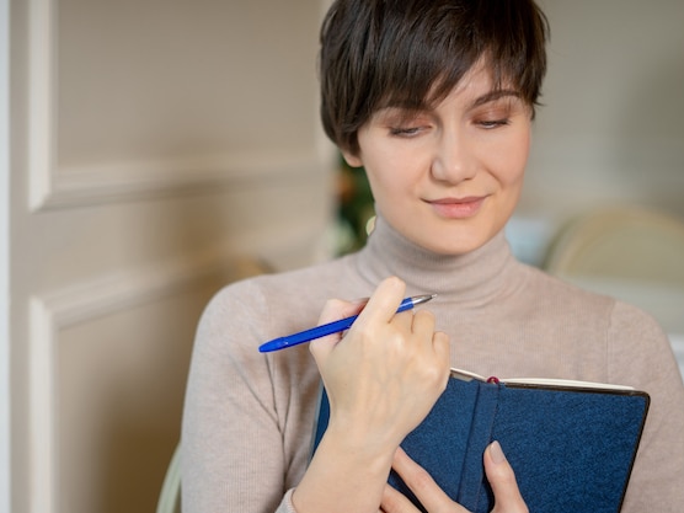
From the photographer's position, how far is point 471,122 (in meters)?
1.00

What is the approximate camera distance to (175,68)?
146 centimetres

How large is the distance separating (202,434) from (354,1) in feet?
1.69

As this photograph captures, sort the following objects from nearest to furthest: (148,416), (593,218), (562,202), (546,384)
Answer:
(546,384), (148,416), (593,218), (562,202)

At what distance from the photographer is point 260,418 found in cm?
104

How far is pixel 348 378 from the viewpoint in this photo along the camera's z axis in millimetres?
813

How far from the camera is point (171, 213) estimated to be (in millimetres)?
1485

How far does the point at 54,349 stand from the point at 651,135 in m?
2.72

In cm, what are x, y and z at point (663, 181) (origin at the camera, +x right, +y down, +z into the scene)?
(119, -28, 336)

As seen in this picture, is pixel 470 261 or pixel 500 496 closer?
pixel 500 496

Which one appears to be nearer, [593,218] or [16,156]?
[16,156]

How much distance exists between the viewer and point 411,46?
0.97 metres

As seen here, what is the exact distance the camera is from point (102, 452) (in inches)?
52.2

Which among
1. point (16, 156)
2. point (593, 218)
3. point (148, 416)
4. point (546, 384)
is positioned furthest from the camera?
point (593, 218)

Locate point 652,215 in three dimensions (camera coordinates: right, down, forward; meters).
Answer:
(0.93, -0.12, 2.74)

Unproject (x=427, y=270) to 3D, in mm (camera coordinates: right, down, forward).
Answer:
(105, 17, 1126)

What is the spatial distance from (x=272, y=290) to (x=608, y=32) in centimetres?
256

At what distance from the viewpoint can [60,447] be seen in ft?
3.98

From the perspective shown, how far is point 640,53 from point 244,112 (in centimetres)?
203

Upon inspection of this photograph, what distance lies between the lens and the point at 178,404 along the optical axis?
5.22 feet

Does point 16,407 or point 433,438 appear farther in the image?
point 16,407

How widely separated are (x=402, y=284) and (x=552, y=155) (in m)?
2.82

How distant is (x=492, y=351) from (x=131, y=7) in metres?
0.70
